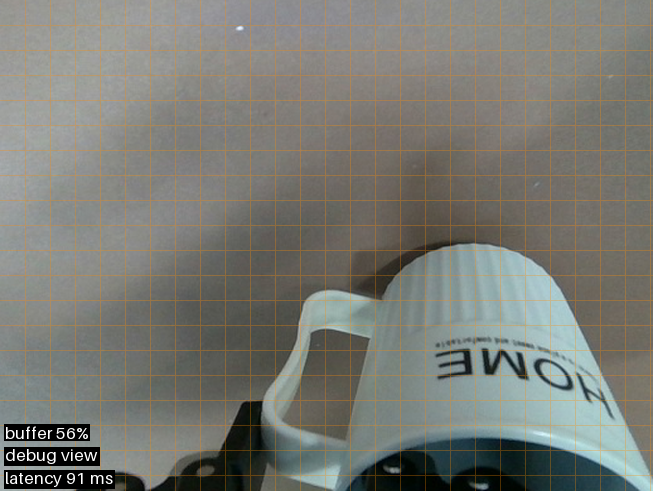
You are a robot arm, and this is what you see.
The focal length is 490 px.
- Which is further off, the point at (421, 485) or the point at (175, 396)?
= point at (175, 396)
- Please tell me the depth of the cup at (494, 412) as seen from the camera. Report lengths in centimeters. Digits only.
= 11.3
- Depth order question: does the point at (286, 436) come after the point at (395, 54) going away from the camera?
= No.
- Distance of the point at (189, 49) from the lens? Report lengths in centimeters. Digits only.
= 18.4
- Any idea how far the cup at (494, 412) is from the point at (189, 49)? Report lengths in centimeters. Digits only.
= 16.1
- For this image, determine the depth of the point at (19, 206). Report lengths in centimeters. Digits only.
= 23.0
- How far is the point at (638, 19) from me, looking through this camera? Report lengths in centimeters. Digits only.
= 15.5
